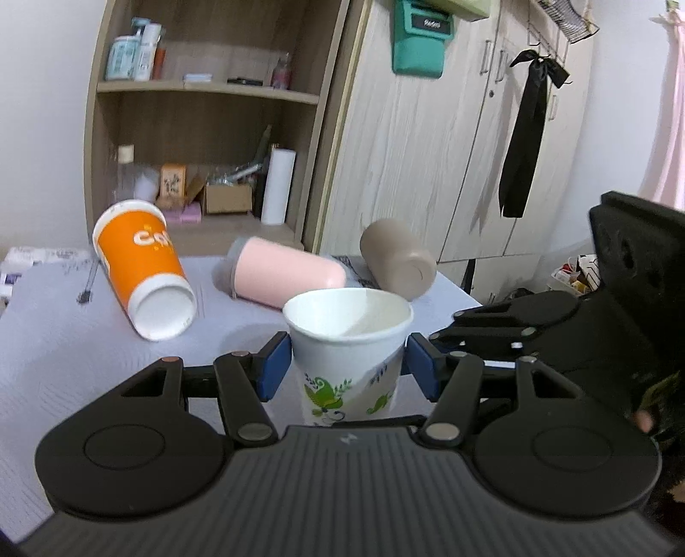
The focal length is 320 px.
Quick one: depth of pixel (613, 250)?
[1] 0.123 metres
[2] 0.236 metres
[3] 0.453 metres
1
Quick one: depth of the orange cup at (144, 274)?
[1] 0.427 metres
[2] 0.109 metres
[3] 0.055 metres
[4] 0.216 metres
4
Quick one: depth of the leaf-printed paper cup at (349, 343)?
[1] 0.119 metres
[2] 0.084 metres
1
Quick one: depth of pixel (373, 340)?
[1] 0.121 metres
[2] 0.052 metres
[3] 0.079 metres
[4] 0.034 metres
1
Quick one: depth of pixel (538, 24)?
[1] 0.676 metres
[2] 1.509 metres
[3] 1.010 metres
1
Quick one: depth of pixel (555, 198)?
[1] 1.139 metres
[2] 0.235 metres
[3] 2.506 metres
[4] 0.518 metres
1
Looking at this photo, is pixel (515, 353) farther from the camera than pixel (168, 327)?
[1] No
[2] Yes
1
Tell me the distance from the viewpoint to pixel (167, 465).
[1] 0.063 metres
[2] 0.043 metres
2
